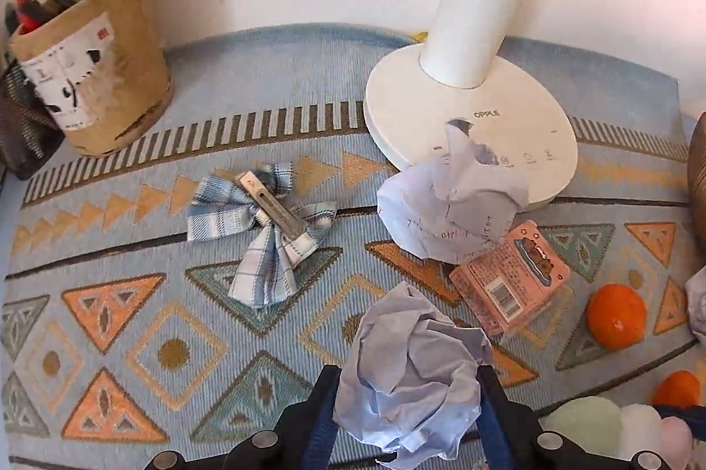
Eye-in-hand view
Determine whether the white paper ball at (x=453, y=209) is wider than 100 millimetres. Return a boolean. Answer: false
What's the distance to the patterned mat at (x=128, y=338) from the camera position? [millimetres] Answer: 139 millimetres
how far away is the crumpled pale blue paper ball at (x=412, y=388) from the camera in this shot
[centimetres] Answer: 9.2 centimetres
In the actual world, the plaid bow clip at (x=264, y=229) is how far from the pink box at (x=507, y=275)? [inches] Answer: 4.8 inches
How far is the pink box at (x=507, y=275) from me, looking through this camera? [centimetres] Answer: 16.9 centimetres
